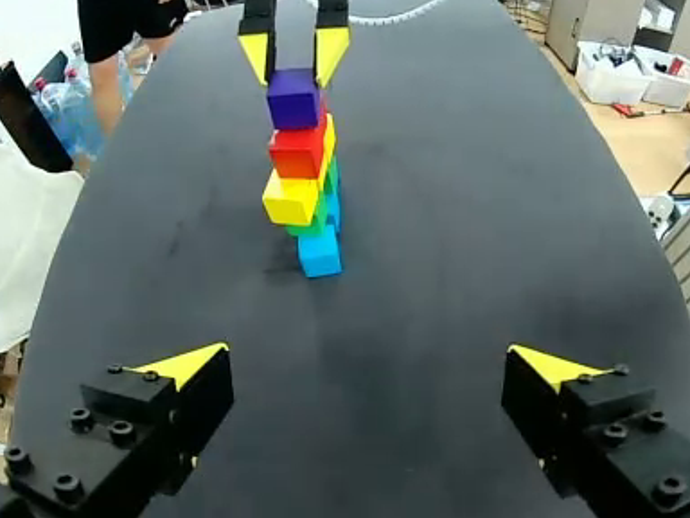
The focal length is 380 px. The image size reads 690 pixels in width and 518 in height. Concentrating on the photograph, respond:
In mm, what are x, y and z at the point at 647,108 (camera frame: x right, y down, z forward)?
(1675, -777, 1467)

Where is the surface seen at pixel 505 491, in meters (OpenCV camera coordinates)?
(0.109, 0.169, 0.214)

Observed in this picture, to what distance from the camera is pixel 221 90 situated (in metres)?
0.493

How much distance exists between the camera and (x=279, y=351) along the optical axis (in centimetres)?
29.0

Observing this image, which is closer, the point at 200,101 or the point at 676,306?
the point at 676,306

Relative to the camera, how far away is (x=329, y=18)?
0.684 feet

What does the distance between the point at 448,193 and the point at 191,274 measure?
257mm

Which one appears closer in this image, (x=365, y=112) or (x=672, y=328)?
(x=672, y=328)

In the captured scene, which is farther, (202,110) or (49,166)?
(49,166)

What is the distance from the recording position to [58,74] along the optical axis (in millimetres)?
1573

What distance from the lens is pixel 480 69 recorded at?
465 millimetres

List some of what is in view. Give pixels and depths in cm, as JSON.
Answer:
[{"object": "purple cube", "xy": [295, 99], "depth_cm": 22.0}]

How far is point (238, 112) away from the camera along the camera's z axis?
457mm

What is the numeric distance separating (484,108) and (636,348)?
0.325 meters

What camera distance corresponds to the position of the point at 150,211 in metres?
0.382

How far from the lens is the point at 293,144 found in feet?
0.783

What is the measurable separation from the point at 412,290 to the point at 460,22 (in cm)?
52.5

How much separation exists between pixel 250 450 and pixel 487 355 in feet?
0.629
